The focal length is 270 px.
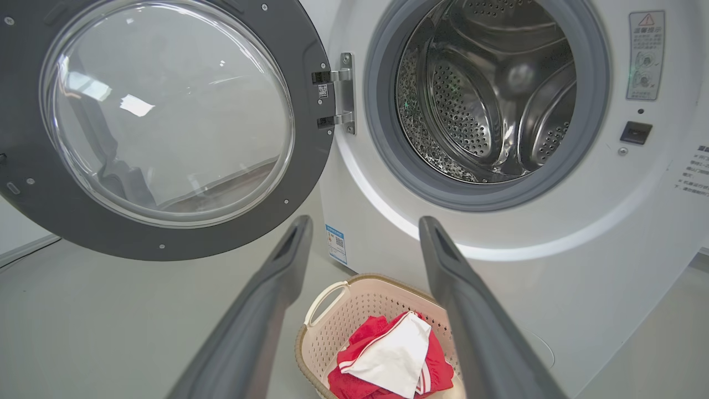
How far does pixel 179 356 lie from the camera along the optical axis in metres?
0.534

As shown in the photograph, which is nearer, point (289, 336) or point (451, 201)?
point (451, 201)

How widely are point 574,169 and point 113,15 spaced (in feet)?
1.716

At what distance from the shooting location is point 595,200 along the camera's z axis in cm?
30.5

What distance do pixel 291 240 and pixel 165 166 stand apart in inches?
12.57

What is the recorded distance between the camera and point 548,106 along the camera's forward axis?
56.4 cm

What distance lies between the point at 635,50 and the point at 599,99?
0.159ft

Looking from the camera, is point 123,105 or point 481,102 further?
point 481,102

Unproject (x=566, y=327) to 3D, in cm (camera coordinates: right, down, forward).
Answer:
(29.9, 18.3, 37.4)

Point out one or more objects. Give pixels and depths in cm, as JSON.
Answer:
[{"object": "basket", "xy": [354, 315], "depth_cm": 53.0}, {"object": "clothes", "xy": [388, 354], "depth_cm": 41.6}]

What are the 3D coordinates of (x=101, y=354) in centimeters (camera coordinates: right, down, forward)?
(-52.8, 32.6, 53.7)

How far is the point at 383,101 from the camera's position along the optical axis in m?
0.456

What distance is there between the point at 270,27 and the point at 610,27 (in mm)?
368

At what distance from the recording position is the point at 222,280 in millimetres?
707

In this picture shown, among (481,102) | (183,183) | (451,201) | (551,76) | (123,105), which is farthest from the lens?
(481,102)

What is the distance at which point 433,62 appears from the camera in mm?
688

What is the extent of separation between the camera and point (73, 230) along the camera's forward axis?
32.3cm

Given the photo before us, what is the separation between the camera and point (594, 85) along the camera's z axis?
0.262 metres
